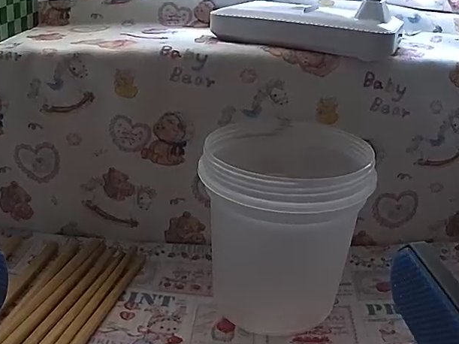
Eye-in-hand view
(1) If this photo were cut into a left photo and a right photo, which one, right or left, would the white desk lamp seen at x=306, y=22 mostly fit into?
A. left
B. right
Solution: B
(2) Splitting the image down the middle and listing items per half, on which half's list, right or left, does the white desk lamp seen at x=306, y=22 not appear?
A. right
B. left
Solution: B
